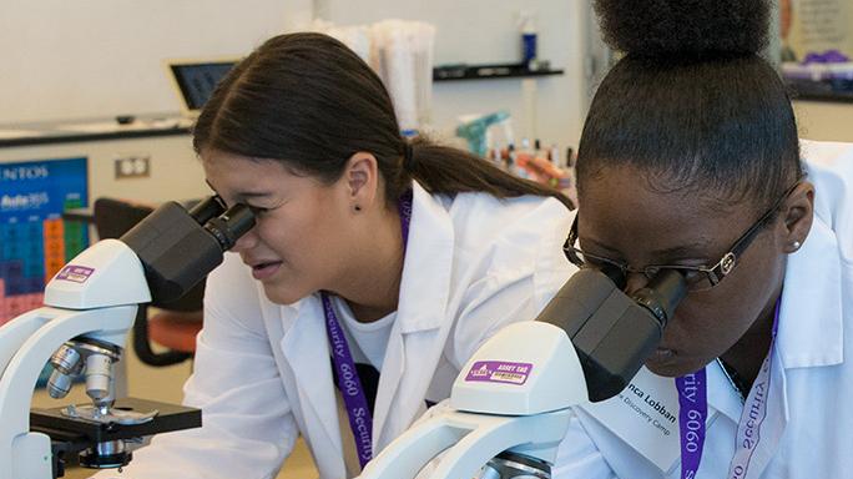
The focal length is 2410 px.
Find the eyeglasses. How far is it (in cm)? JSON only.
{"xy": [687, 271], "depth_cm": 171.3}
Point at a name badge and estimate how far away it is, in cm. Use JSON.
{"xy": [644, 418], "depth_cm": 193.7}
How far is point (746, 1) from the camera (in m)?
1.802
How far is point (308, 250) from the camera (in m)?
2.260
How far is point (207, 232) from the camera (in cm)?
208.2
